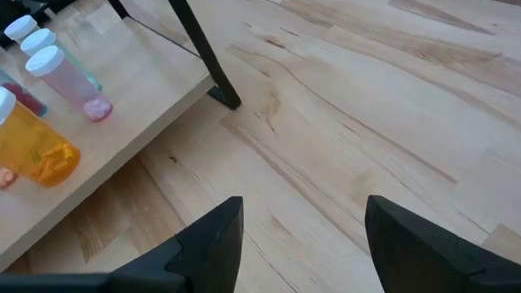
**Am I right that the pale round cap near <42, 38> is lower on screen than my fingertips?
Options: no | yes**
no

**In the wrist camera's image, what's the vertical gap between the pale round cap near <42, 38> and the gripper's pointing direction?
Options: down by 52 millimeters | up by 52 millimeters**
up by 52 millimeters

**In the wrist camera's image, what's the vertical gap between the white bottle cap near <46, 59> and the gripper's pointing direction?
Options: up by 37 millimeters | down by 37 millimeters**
up by 37 millimeters

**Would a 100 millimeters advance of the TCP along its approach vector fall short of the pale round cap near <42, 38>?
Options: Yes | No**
Yes

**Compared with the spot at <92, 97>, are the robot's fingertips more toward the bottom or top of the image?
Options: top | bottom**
bottom

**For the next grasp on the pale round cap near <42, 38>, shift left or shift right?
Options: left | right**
left

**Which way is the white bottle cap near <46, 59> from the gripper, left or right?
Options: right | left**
left

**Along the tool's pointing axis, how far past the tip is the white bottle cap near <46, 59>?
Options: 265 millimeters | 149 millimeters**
149 millimeters

